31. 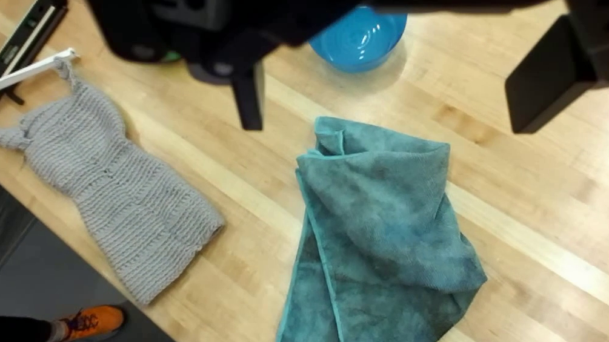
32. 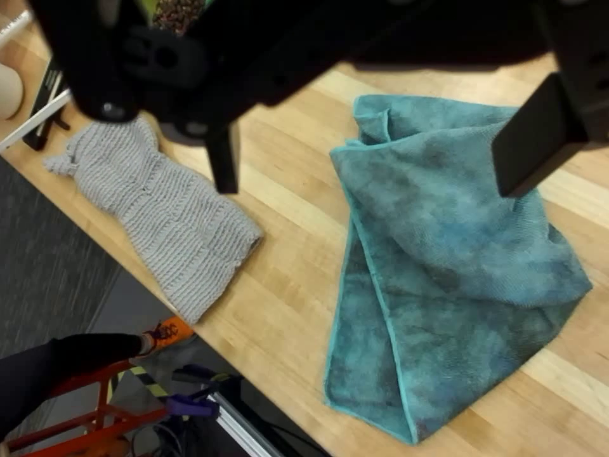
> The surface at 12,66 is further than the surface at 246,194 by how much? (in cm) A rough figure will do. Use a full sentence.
Measured from the camera, the surface at 12,66 sits behind the surface at 246,194 by 17 cm.
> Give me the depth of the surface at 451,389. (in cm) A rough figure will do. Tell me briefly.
The surface at 451,389 is at a depth of 34 cm.
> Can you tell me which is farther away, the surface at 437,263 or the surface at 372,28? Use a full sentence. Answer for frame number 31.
Of the surface at 437,263 and the surface at 372,28, the camera is farther from the surface at 372,28.
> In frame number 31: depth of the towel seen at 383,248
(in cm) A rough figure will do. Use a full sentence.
The estimated depth of the towel seen at 383,248 from the camera is 37 cm.
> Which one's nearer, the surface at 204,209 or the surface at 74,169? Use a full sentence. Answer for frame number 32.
Measured from the camera, the closer of the surface at 204,209 and the surface at 74,169 is the surface at 204,209.
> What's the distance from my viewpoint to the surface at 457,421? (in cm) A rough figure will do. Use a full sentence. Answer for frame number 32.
Seen from the camera, the surface at 457,421 lies at a depth of 36 cm.
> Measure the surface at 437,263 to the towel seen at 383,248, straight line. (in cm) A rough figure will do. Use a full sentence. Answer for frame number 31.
In the real scene, the surface at 437,263 and the towel seen at 383,248 are separated by 4 cm, point to point.
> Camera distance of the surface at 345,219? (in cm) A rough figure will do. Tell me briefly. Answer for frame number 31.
The depth of the surface at 345,219 is 38 cm.
